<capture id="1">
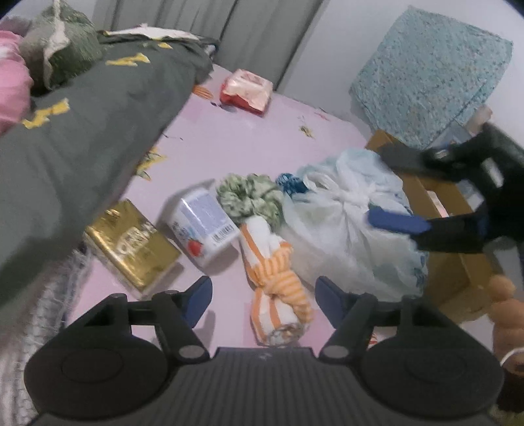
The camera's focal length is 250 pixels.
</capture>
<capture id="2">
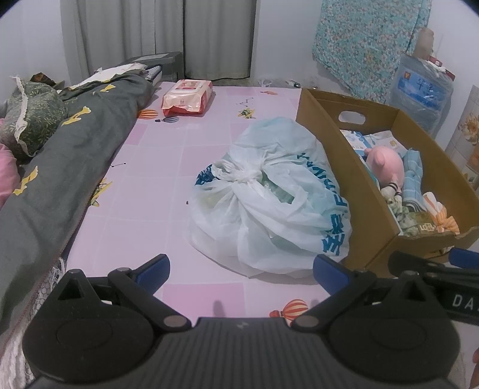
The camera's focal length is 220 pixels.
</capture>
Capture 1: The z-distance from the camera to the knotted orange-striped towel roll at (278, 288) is 210 millimetres.
